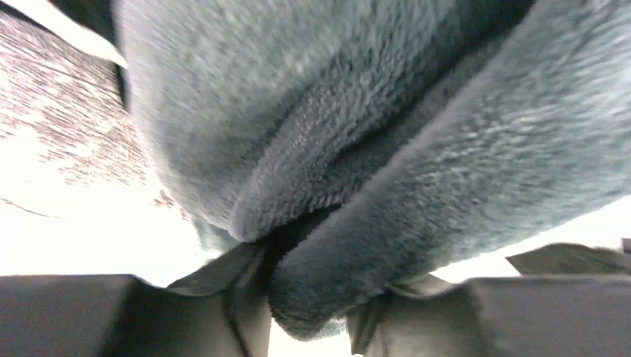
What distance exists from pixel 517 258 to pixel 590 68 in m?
0.17

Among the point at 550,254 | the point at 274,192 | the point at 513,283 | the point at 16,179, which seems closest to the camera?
the point at 513,283

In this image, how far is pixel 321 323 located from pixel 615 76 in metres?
0.09

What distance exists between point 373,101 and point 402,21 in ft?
0.06

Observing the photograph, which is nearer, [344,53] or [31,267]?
[344,53]

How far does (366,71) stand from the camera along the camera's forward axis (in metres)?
0.08

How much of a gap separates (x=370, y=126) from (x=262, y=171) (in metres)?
0.04

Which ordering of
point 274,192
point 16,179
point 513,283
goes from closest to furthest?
point 513,283 → point 274,192 → point 16,179

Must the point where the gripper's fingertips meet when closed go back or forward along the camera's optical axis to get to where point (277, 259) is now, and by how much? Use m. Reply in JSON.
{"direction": "back", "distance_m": 0.047}

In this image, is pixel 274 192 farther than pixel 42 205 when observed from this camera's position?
No

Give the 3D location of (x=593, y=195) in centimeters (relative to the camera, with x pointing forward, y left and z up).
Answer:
(7.0, -6.1, -0.4)

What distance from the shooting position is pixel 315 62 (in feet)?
0.27

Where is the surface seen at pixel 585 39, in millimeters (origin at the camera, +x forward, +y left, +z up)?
(60, -51, 26)

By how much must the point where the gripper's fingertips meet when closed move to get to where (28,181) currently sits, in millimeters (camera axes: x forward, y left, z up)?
(3, 135, 16)

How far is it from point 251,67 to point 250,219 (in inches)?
1.80

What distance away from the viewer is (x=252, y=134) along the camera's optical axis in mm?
96

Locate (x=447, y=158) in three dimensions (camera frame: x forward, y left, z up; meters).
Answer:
(0.072, -0.030, 0.004)

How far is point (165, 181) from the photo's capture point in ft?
0.38

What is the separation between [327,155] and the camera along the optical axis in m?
0.09

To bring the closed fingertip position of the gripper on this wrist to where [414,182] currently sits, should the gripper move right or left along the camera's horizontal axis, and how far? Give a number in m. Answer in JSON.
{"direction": "right", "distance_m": 0.025}

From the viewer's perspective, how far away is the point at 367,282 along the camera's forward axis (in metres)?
0.07

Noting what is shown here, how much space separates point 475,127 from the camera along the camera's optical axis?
7.0cm

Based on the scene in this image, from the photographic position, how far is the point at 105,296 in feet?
0.11

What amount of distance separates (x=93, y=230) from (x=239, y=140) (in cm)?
12.9

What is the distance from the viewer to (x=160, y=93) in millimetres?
97

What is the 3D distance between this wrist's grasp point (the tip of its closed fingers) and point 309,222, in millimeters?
50

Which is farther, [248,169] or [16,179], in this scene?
[16,179]
